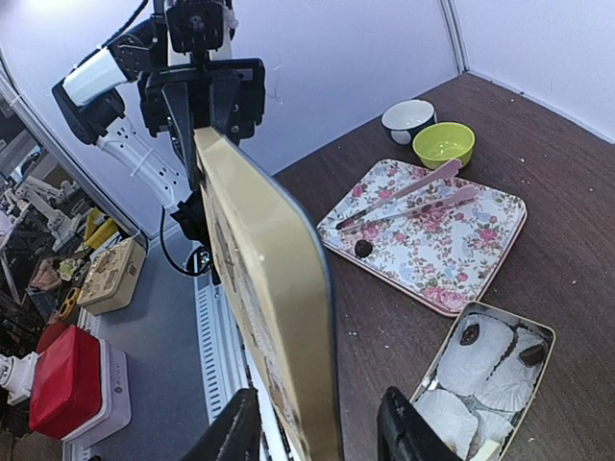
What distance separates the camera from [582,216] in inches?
14.63

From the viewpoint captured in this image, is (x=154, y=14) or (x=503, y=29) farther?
(x=503, y=29)

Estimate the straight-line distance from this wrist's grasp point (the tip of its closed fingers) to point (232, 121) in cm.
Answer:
19.4

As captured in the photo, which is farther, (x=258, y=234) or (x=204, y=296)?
(x=204, y=296)

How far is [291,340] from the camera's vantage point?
64 mm

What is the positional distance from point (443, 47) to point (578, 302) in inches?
29.31

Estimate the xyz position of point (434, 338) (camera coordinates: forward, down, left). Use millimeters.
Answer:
(375, 139, -154)

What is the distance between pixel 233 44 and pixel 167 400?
27.86 inches

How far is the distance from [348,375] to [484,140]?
0.490m

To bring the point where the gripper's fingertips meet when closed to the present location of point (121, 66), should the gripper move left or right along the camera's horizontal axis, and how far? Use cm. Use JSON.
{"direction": "left", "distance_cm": 22.3}

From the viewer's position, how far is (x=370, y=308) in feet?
1.455

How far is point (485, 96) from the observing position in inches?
25.58

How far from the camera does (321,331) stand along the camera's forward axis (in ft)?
0.211

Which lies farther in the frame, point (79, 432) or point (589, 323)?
point (79, 432)

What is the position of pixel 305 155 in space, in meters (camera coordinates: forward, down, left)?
(0.836, -0.191, 0.019)

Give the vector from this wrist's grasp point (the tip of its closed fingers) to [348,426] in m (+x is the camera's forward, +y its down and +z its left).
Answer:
(0.252, 0.186, -0.042)

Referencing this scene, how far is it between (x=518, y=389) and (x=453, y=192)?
328 mm

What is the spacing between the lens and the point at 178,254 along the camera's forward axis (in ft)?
2.382

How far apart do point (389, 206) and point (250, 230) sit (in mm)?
505

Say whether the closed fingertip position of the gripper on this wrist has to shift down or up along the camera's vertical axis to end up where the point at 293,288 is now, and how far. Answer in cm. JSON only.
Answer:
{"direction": "up", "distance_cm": 4.3}

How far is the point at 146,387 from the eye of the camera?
0.498 m

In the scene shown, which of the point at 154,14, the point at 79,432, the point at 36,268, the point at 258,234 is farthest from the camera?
the point at 36,268

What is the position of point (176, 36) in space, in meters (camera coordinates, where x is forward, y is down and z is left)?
(0.172, -0.123, 0.087)

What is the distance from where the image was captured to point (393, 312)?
424mm

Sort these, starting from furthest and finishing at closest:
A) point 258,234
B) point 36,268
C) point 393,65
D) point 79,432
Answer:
point 36,268, point 393,65, point 79,432, point 258,234

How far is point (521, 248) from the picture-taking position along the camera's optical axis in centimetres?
39.5
